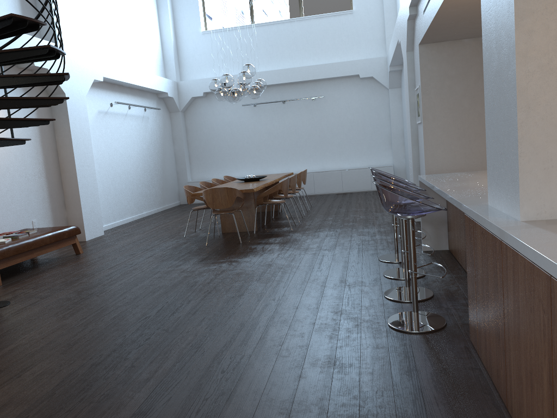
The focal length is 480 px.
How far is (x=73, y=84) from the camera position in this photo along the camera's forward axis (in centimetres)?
839

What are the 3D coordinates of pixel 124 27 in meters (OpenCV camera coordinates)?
(-3.52, -4.15, 11.04)

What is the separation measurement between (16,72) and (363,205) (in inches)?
260

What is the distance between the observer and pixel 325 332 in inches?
132

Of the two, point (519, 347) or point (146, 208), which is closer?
point (519, 347)

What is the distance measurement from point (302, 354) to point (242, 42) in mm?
11354

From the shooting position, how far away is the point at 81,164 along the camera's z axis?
8.49 m

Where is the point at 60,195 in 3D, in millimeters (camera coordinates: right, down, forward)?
(-3766, -230, 8317)

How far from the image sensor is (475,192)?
11.3 ft

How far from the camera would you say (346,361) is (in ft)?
9.51

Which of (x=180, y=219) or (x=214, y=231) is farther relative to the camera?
(x=180, y=219)

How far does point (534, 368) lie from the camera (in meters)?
1.80

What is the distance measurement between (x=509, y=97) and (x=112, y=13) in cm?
1020

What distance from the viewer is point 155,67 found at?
12.5m

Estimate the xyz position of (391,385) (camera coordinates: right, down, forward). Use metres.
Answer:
(0.60, 0.94, 2.57)

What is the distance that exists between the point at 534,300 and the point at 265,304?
2.61 metres

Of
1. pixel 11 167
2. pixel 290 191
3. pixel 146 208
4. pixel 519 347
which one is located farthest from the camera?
pixel 146 208

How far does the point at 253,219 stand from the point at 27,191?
356cm

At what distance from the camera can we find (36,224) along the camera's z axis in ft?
25.2

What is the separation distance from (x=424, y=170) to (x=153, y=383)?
5072 mm

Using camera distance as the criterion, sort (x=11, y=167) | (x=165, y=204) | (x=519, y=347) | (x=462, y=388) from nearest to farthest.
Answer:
(x=519, y=347) < (x=462, y=388) < (x=11, y=167) < (x=165, y=204)

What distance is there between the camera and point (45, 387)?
2906 millimetres
